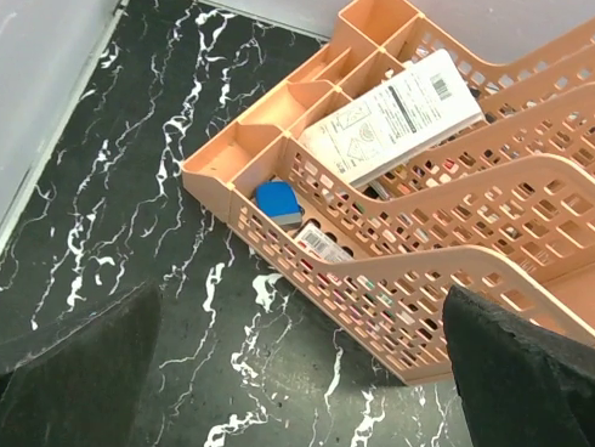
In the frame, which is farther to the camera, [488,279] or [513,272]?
[488,279]

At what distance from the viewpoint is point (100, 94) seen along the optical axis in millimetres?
549

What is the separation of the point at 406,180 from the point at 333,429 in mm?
272

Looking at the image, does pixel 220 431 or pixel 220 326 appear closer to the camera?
pixel 220 431

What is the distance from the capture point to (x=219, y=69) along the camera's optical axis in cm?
58.7

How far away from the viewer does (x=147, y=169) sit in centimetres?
52.3

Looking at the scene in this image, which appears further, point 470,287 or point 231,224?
point 231,224

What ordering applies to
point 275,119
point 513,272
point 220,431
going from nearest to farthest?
point 513,272 < point 220,431 < point 275,119

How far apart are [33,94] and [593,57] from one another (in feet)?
1.731

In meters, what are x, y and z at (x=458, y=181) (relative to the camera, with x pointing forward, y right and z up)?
(0.348, 0.118, 0.031)

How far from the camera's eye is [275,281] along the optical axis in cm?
49.9

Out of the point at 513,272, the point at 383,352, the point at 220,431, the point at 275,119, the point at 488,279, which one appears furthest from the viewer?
the point at 275,119

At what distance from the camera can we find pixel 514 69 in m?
0.479

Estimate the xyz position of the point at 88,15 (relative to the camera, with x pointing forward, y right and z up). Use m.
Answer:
(0.559, -0.244, 0.243)

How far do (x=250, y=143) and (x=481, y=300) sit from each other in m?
0.435

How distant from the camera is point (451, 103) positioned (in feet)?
1.522

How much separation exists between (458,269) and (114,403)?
0.697 ft

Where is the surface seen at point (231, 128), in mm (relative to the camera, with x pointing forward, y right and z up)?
(527, -73, 105)

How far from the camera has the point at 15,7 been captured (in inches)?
17.14

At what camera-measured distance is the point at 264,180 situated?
1.691ft

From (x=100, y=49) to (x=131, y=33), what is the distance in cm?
4.4

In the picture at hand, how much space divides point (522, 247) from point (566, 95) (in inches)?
4.38

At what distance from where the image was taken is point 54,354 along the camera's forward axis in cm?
8.8
